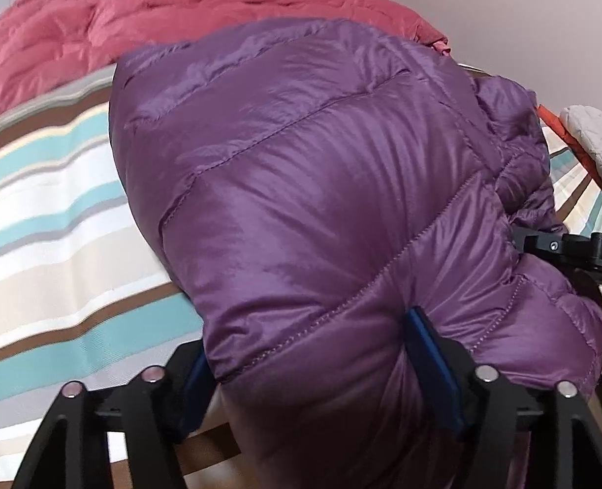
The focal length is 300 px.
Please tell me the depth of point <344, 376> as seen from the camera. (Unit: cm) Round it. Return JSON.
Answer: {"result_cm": 8}
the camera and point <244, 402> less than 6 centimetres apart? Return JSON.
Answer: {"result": false}
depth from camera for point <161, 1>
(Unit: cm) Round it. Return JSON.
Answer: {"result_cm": 49}
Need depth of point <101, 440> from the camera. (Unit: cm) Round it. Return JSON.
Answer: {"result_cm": 5}
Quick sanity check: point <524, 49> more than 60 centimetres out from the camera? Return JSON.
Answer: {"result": true}
